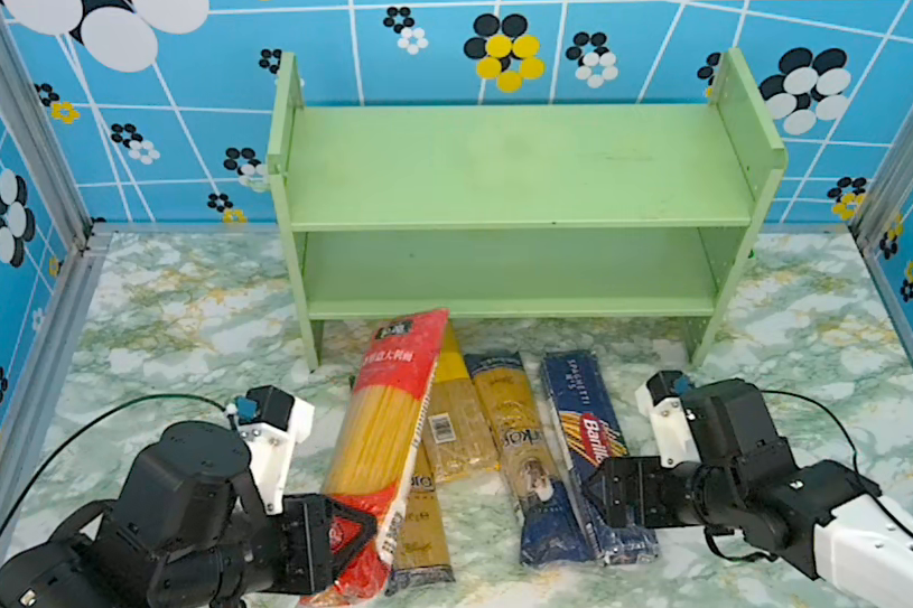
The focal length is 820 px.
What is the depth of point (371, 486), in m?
0.669
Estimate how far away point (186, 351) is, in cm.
109.2
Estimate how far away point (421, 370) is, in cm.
73.4
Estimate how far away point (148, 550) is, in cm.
47.8
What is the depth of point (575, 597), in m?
0.883
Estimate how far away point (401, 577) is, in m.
0.864
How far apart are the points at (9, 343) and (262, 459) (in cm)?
68.0
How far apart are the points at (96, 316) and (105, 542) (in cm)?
69.7
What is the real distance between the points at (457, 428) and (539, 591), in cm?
20.3
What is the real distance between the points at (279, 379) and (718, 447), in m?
0.571
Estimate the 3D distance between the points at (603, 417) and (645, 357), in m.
0.139
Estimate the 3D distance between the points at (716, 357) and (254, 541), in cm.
72.1
